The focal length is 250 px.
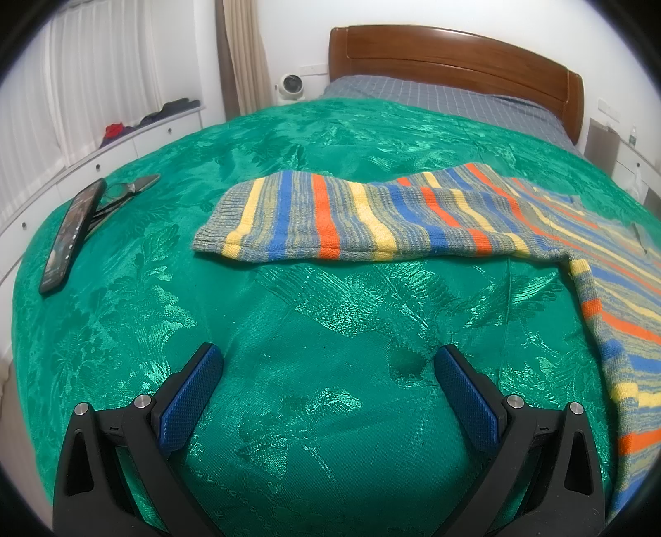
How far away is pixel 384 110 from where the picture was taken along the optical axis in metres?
0.57

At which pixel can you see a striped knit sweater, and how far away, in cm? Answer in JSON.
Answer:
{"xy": [372, 218], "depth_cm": 14.9}

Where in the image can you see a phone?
(72, 235)

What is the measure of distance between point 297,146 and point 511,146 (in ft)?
1.52

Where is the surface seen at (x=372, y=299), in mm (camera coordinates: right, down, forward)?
(20, 11, 108)

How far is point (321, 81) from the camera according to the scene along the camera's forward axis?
1505mm

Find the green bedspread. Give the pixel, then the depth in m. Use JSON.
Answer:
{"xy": [310, 330], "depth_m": 0.098}

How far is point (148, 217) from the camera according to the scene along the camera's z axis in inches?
6.93

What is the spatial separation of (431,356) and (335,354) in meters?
0.04

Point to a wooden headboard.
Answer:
(454, 54)

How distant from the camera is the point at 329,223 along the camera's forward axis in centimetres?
14.4

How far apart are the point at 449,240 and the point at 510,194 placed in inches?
4.40

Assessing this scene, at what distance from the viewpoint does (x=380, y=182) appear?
0.640ft

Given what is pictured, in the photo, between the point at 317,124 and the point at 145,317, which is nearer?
the point at 145,317

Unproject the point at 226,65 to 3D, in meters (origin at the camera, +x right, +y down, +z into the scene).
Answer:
(-0.782, -1.615, 1.384)

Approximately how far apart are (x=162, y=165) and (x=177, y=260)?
0.29 meters

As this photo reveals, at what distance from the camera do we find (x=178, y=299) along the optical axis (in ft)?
0.36

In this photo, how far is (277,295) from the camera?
0.365ft

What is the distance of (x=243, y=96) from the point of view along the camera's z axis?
1.58 metres

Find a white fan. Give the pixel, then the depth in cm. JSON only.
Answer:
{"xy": [291, 86], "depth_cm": 151.3}

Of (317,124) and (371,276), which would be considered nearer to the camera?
(371,276)

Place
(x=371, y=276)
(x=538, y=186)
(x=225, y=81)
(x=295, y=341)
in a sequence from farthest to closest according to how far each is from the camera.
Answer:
(x=225, y=81) → (x=538, y=186) → (x=371, y=276) → (x=295, y=341)
